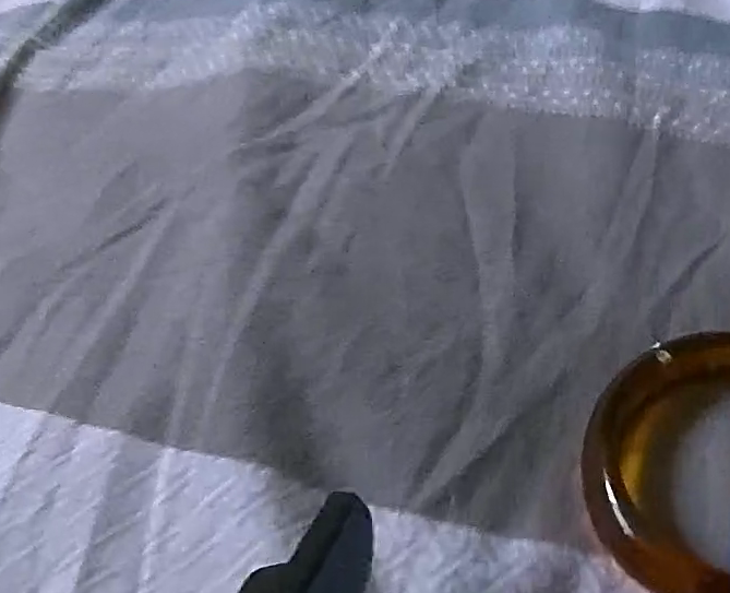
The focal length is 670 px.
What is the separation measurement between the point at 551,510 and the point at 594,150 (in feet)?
0.422

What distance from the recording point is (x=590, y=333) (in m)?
0.166

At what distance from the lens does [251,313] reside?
18.5cm

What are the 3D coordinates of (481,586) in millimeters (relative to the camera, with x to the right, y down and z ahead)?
(22, 61, 130)

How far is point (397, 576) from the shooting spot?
0.134m

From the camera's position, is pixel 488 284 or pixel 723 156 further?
pixel 723 156

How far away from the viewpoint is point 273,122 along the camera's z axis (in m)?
0.243

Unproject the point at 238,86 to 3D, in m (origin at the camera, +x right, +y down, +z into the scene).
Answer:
(-0.055, -0.085, 0.266)

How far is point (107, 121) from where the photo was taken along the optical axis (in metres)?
0.270

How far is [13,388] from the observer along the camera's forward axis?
7.23 inches

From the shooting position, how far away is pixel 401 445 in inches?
6.07

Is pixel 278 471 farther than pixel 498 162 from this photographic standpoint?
No

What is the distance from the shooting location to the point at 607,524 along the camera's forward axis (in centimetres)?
13.1

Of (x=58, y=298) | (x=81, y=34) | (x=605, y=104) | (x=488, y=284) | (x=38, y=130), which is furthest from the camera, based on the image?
(x=81, y=34)

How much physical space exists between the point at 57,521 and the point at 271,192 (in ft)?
0.391

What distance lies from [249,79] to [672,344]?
19.8 cm

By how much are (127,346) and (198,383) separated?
0.029 meters

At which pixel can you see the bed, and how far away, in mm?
(430, 199), 206 mm
